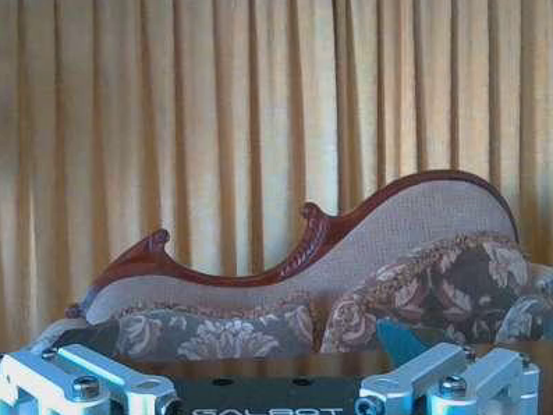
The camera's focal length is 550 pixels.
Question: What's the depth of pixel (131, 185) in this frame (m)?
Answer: 2.47 meters

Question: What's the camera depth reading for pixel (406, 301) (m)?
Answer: 1.84 meters

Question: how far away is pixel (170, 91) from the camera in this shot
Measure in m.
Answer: 2.48 meters

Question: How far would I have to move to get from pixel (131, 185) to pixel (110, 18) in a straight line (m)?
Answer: 0.76 meters

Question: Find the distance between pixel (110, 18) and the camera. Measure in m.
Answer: 2.42 meters

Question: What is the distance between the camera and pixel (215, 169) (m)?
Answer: 2.53 meters

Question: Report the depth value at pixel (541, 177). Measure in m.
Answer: 2.85 meters

